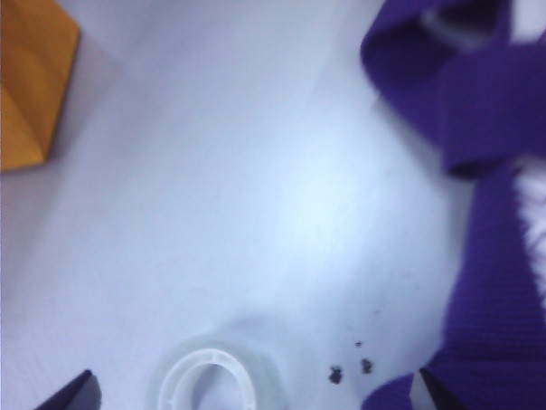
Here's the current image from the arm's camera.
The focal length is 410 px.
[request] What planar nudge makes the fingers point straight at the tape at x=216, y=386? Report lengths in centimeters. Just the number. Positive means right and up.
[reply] (-2.2, -5.9)
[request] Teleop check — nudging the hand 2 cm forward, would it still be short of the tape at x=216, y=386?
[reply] Yes
